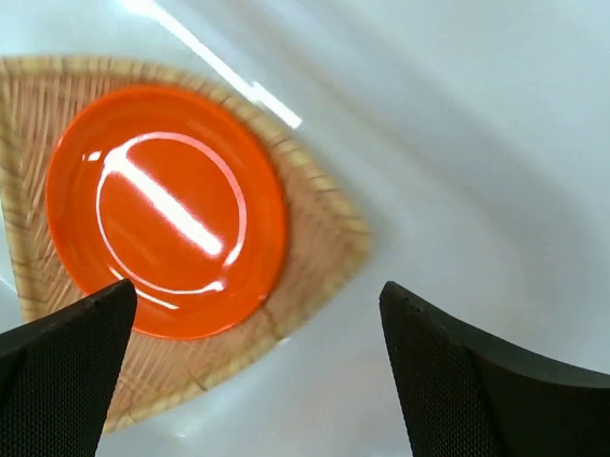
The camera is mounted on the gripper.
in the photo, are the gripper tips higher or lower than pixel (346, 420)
The gripper tips are higher in the photo.
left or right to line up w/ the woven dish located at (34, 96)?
Left, I think.
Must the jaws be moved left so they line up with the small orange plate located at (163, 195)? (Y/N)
Y
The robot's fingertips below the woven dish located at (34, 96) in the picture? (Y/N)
Y.
